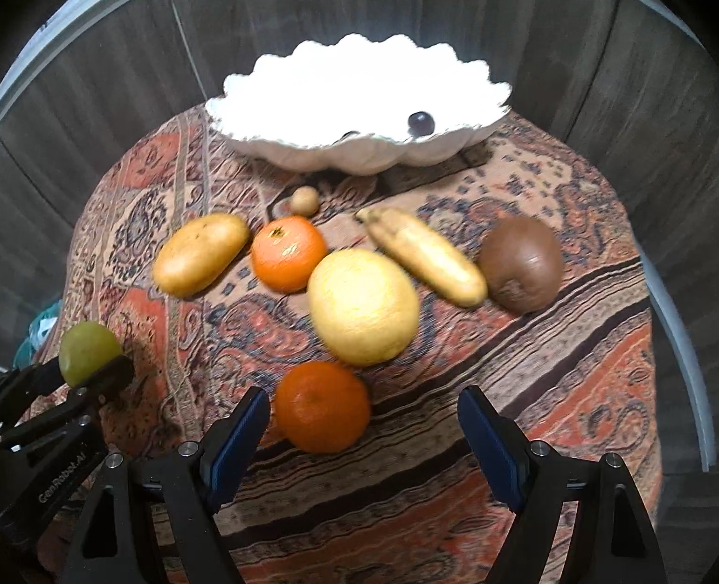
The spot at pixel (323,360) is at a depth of 16.0cm.
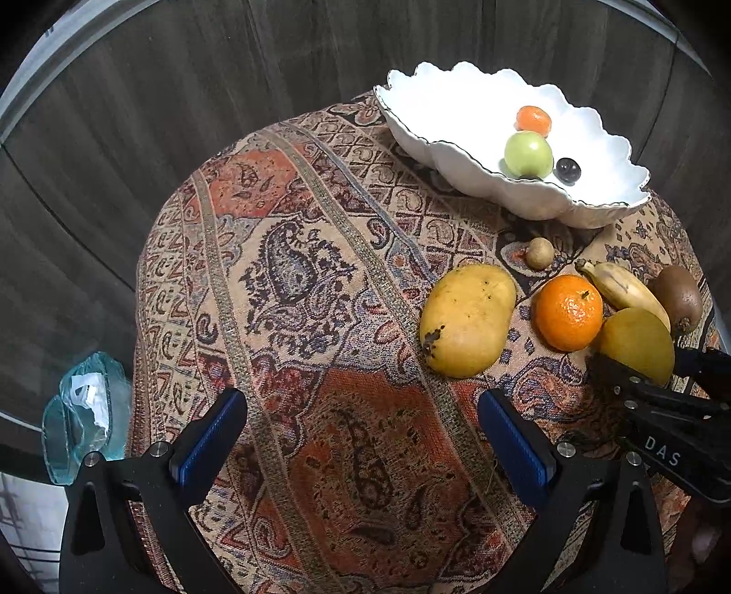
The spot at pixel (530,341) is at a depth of 15.3cm.
